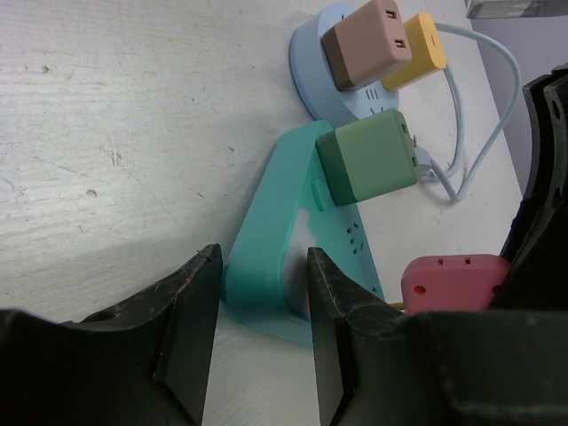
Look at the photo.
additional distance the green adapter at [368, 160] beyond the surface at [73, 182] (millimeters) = 32
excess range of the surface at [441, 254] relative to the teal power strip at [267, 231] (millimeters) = 204
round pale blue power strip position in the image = [311, 63]
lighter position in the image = Lighter not visible
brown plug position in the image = [368, 40]
